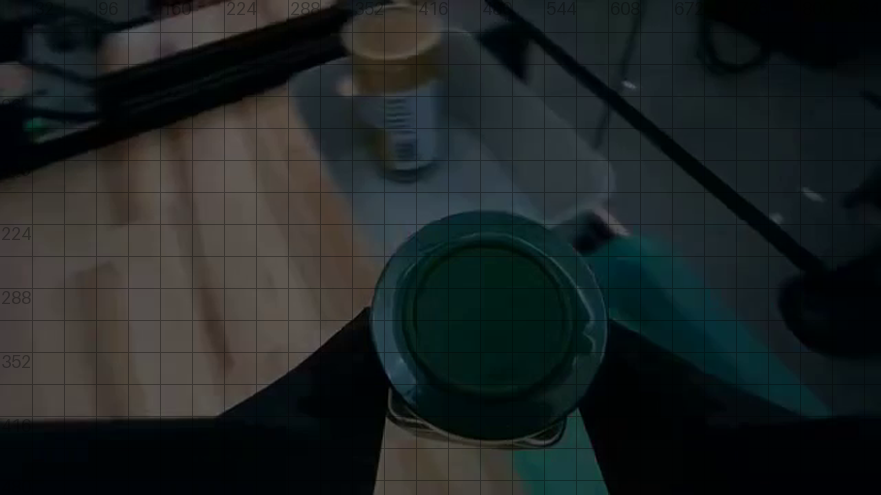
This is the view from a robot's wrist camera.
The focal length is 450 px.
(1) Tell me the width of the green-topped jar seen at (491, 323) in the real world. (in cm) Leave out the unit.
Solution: 4.3
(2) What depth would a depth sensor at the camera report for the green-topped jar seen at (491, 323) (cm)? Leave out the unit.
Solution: 8.3
